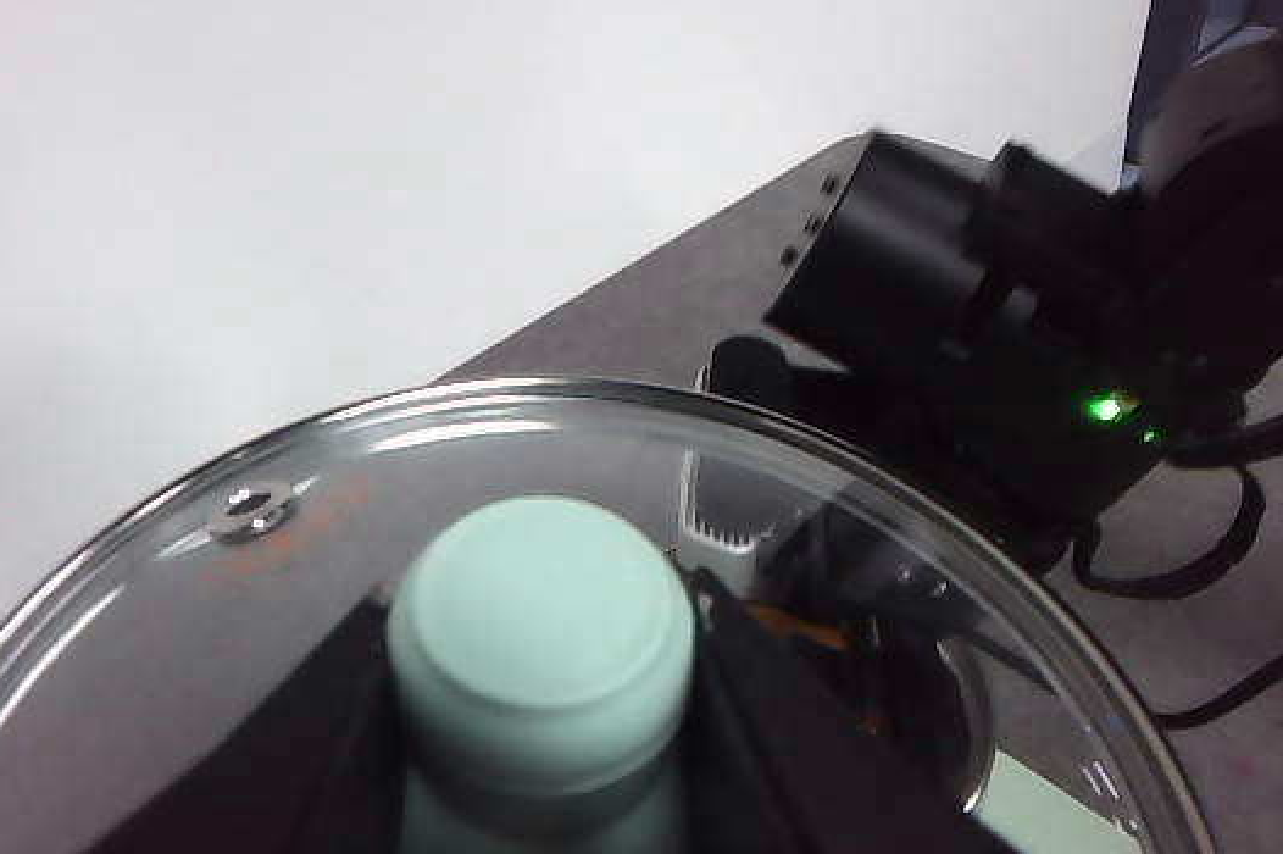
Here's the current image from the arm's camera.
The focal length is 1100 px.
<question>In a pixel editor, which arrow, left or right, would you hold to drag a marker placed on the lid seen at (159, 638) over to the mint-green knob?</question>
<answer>right</answer>
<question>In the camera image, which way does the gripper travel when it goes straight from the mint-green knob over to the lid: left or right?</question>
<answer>left</answer>
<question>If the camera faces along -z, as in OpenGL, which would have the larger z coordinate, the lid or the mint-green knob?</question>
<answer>the mint-green knob</answer>
